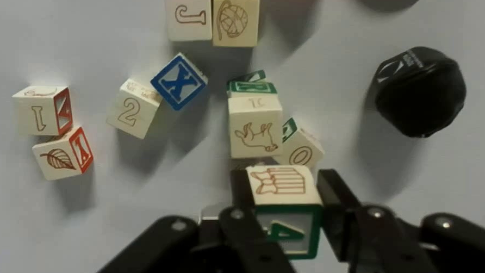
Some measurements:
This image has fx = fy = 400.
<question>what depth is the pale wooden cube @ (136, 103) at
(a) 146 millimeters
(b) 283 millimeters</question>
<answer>(b) 283 millimeters</answer>
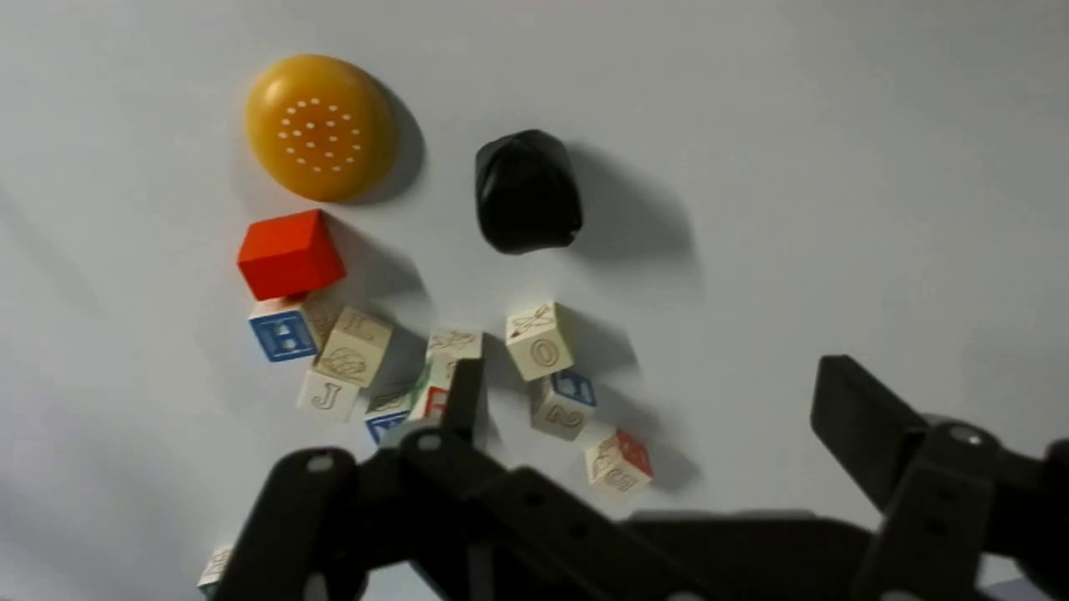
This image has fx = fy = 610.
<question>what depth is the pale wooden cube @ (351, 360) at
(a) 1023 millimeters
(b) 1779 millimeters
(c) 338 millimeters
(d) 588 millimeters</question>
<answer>(c) 338 millimeters</answer>
